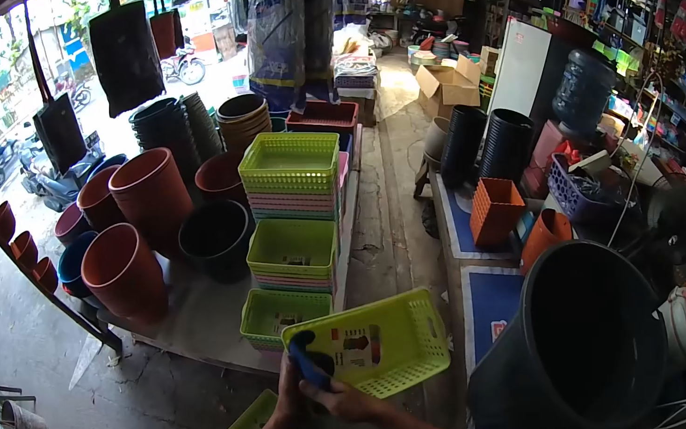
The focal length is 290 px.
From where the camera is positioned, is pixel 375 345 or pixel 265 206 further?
pixel 265 206

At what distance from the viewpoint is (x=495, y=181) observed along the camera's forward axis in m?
1.166

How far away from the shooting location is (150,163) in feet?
3.128

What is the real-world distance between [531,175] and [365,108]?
1.787m

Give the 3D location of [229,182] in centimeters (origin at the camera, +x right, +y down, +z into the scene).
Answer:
(-48.6, -14.1, 116.7)

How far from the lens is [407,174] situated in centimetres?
238.5

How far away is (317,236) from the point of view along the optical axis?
945mm

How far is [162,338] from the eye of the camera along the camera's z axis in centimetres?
95.0

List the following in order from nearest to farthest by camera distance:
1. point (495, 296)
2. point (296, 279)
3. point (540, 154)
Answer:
point (296, 279) → point (495, 296) → point (540, 154)

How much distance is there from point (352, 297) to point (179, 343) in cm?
90.8

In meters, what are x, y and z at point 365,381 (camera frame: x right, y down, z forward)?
(0.043, 0.327, 0.499)

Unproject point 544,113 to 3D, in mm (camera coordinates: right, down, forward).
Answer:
(1019, -534, 1141)

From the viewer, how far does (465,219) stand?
1399 mm

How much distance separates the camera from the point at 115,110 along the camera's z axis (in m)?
0.536

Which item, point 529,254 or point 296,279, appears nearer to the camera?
point 296,279

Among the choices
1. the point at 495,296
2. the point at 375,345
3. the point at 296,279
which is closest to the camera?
the point at 375,345

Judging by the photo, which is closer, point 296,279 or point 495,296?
point 296,279

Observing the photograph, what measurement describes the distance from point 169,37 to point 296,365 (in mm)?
1625

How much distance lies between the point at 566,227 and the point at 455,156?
745mm

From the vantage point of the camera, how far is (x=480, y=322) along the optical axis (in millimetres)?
1024

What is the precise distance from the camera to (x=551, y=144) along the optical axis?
44.59 inches

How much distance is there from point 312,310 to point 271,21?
828mm

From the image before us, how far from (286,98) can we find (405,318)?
0.483 meters
